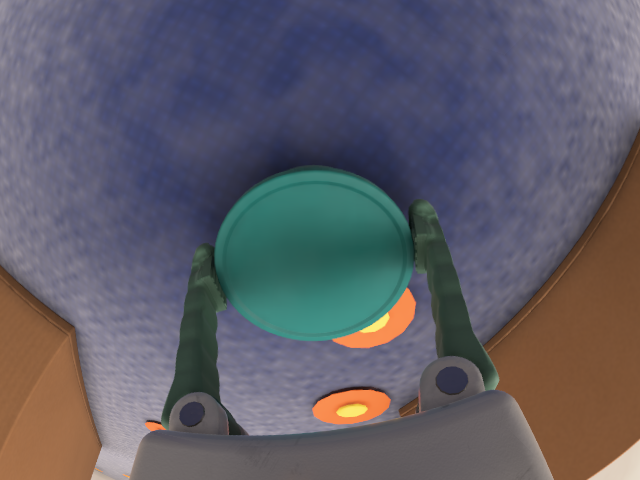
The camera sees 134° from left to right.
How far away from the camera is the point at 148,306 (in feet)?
0.776

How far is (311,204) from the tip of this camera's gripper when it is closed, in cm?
4.7

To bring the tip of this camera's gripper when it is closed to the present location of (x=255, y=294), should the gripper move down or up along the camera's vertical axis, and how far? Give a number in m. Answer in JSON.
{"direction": "down", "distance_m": 0.031}

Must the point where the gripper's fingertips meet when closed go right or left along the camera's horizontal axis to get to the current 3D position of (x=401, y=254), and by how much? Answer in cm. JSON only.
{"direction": "right", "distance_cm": 5.0}

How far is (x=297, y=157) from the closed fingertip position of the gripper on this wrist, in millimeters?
58

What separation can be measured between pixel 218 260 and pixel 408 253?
0.105 metres

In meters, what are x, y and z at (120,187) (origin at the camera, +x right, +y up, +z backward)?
(-0.162, 0.043, -0.179)

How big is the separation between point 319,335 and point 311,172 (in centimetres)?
10.8

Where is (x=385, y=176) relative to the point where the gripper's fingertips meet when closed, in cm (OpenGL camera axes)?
(5.1, 4.7, -1.1)

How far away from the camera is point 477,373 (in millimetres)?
60

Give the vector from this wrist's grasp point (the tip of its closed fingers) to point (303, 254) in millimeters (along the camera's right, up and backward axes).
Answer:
(-4, -6, 30)

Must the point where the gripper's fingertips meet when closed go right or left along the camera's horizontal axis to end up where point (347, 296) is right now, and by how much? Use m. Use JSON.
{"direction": "right", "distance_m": 0.021}

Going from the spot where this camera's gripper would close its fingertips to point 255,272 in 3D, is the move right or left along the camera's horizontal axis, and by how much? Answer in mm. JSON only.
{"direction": "left", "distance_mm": 32}

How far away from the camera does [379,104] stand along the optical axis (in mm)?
164

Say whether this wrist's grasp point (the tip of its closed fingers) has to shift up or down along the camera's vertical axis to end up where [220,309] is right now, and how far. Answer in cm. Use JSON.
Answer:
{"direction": "down", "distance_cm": 3.9}

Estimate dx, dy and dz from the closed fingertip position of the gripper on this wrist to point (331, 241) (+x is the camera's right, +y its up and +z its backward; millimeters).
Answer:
(11, 1, 33)

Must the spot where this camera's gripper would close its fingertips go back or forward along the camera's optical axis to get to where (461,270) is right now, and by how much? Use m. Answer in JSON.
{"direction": "forward", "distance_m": 0.054}

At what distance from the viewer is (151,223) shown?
19.5cm

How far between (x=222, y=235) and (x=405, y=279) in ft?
0.349

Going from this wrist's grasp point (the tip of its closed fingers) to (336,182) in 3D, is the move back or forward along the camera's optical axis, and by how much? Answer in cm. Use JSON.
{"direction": "back", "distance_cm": 5.0}
